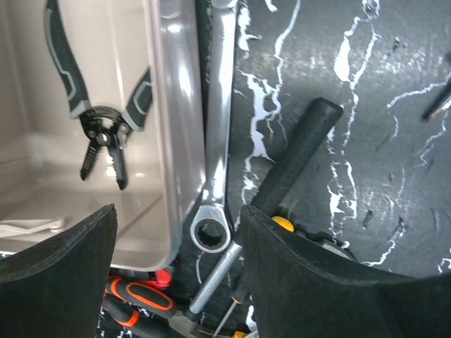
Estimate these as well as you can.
Q: In 3D, how far are the fingertips from the screwdriver seen at 239,295, in cm? Leave out the unit.
A: 14.9
Q: left or right of the jaws: the wrench seen at 210,223
A: right
Q: Tell me the distance from the viewpoint to the wrench seen at 210,223. I need it in cm. Leave out the unit.
A: 26.5
